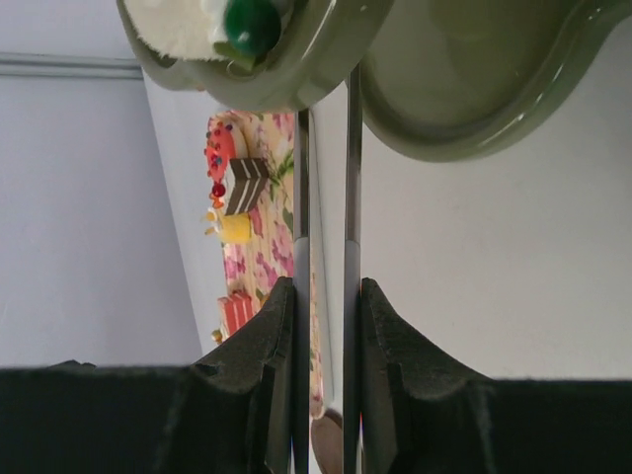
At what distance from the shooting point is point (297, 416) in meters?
0.11

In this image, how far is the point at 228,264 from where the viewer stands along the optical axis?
542 mm

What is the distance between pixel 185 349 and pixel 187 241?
0.24 metres

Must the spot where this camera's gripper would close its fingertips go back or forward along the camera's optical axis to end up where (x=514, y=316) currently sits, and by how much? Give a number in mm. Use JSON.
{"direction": "forward", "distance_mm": 71}

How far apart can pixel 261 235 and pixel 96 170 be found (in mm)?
483

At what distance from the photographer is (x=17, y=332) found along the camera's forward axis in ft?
2.29

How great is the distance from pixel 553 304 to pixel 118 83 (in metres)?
0.85

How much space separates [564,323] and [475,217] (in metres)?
0.07

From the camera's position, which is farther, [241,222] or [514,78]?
[241,222]

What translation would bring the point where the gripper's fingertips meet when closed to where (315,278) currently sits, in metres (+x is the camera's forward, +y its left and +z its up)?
(0.230, 0.006, -0.020)

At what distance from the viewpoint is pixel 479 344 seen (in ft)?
0.80

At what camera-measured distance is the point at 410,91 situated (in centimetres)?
24.3

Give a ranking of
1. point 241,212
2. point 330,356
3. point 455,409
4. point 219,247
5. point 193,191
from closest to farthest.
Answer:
point 455,409, point 330,356, point 241,212, point 219,247, point 193,191

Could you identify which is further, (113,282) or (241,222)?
(113,282)

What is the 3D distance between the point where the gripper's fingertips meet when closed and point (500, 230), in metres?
0.12

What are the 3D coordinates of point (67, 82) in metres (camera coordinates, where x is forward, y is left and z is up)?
(0.774, 0.442, 0.275)

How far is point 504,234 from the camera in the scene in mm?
217

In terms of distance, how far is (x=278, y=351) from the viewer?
87 millimetres

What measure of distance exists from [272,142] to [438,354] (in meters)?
0.35

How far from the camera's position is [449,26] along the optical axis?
21.5cm

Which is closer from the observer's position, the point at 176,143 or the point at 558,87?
the point at 558,87

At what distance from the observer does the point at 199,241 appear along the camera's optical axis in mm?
663

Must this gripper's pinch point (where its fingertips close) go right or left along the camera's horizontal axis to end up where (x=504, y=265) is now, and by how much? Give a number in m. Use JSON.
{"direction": "right", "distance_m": 0.094}

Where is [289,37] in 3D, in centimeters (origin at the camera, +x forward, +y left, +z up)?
(10.7, 0.7, 5.0)

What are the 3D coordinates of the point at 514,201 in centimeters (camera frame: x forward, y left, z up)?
(20.9, -10.0, 1.8)

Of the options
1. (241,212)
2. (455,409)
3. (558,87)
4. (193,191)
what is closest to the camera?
(455,409)

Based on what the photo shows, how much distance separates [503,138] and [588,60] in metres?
0.05
